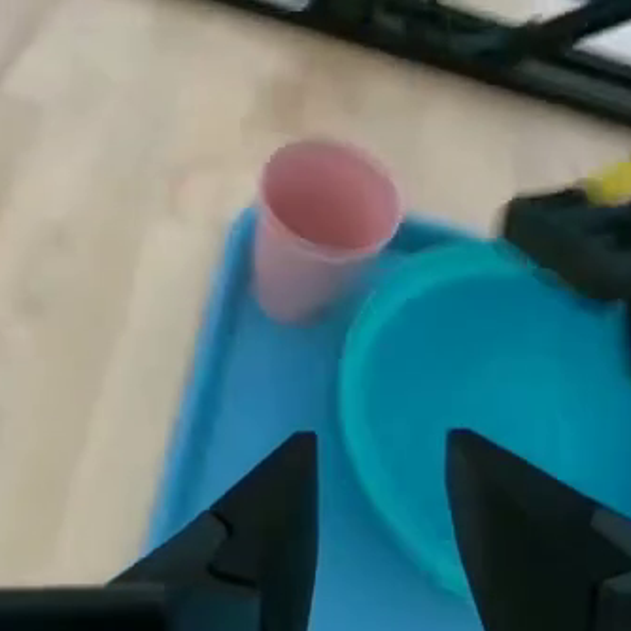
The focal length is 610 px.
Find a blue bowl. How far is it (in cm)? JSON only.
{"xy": [480, 354], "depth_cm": 43.7}
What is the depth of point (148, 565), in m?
0.063
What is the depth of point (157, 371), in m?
0.388
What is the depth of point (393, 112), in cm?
53.9
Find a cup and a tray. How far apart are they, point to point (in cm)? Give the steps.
Cup: at (329, 212), depth ≈ 38.2 cm
Tray: at (393, 626), depth ≈ 36.1 cm
Difference across the image ≈ 25.2 cm
Depth difference = 38.2 - 36.1 = 2.1 cm
Distance = sqrt(difference across the image^2 + depth difference^2) = sqrt(25.2^2 + 2.1^2) = 25.3 cm
